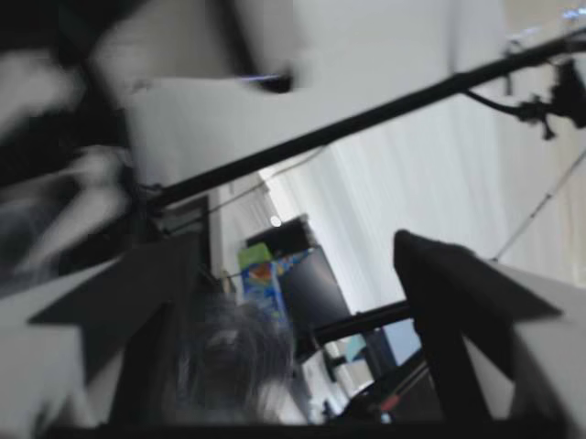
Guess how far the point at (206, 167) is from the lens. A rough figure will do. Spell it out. Eight hundred sixty-seven millimetres
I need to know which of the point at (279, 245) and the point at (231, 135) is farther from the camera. The point at (279, 245)
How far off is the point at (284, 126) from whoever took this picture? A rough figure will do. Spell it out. Eight hundred seventy-nine millimetres
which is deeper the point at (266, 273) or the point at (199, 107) The point at (266, 273)
